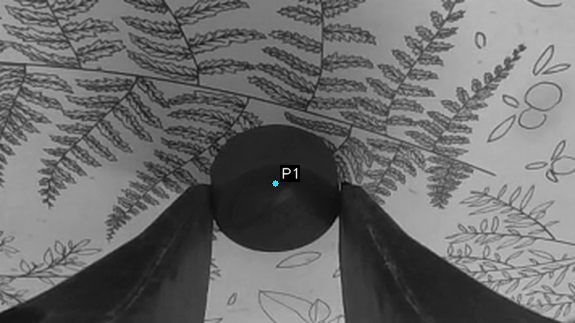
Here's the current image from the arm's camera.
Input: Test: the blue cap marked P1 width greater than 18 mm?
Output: yes
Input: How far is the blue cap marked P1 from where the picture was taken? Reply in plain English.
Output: Measured from the camera, the blue cap marked P1 is 139 mm away.
